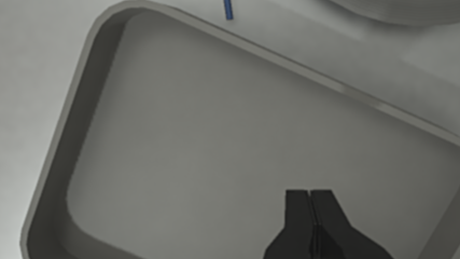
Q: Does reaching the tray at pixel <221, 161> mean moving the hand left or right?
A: left
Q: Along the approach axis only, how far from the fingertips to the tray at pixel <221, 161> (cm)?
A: 8.2 centimetres
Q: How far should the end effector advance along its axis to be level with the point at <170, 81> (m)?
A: 0.084 metres
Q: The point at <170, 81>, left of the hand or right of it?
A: left
